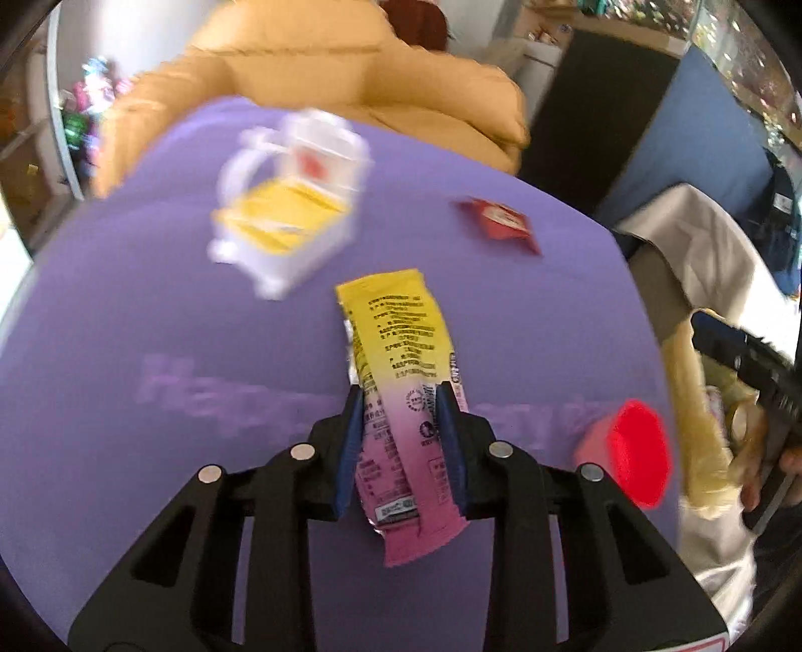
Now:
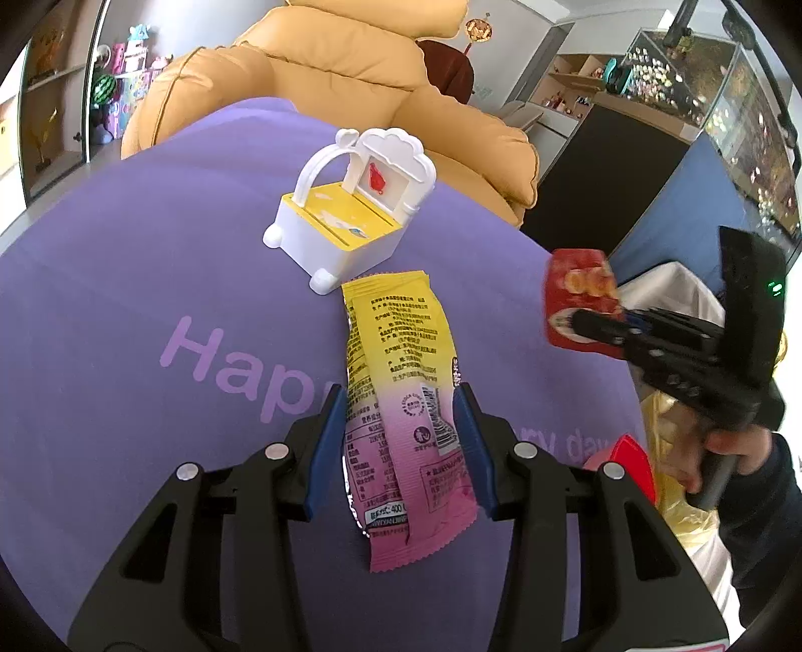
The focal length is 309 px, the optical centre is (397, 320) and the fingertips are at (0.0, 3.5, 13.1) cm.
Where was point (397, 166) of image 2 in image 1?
[325, 149]
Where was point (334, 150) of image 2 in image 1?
[255, 153]
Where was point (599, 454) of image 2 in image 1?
[604, 421]
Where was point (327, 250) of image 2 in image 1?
[266, 257]
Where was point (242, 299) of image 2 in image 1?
[204, 324]
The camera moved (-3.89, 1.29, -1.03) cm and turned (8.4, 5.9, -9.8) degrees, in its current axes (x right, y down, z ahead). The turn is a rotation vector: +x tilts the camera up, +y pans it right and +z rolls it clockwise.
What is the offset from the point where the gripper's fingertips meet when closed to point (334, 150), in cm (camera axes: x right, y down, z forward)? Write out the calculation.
Same point in image 1: (255, 153)
Lens distortion: too large to triangulate
Depth ≈ 14.1 cm
Right of the camera ≈ -3.3 cm
Down from the camera ≈ -8.8 cm
Offset = (right, down, depth) - fingertips = (-3.3, -8.8, 14.1) - (0.0, 3.5, 13.1) = (-3.3, -12.3, 1.0) cm
If I closed now, would that point be between the fingertips? no
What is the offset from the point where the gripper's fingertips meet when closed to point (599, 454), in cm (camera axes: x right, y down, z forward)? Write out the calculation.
Same point in image 1: (604, 421)
Lens distortion: too large to triangulate
Depth ≈ 16.0 cm
Right of the camera ≈ 13.6 cm
Down from the camera ≈ 9.0 cm
Offset = (right, down, depth) - fingertips = (13.6, 9.0, 16.0) - (0.0, 3.5, 13.1) = (13.6, 5.5, 2.9) cm
If I closed now, would that point be between the fingertips? no
